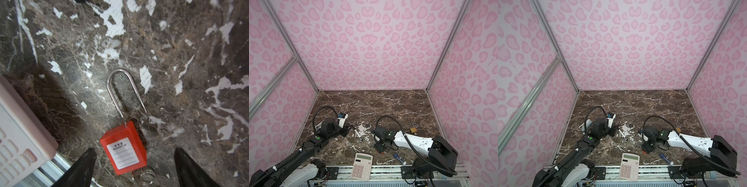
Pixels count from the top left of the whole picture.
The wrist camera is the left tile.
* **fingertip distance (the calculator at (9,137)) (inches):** 5.8
